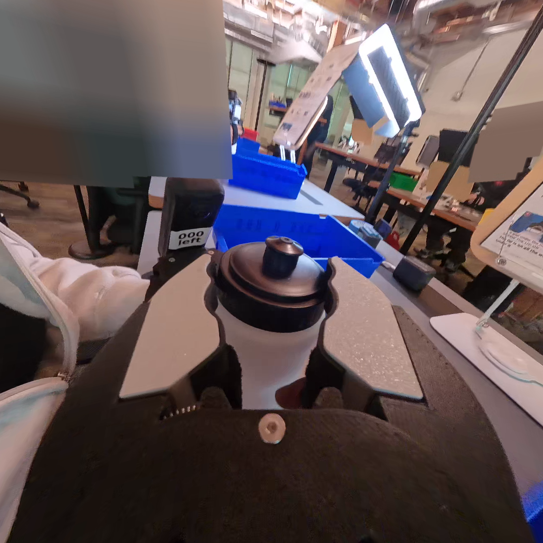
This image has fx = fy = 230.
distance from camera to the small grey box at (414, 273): 56 centimetres.
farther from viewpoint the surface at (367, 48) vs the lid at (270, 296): The surface at (367, 48).
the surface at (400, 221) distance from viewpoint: 262 centimetres.
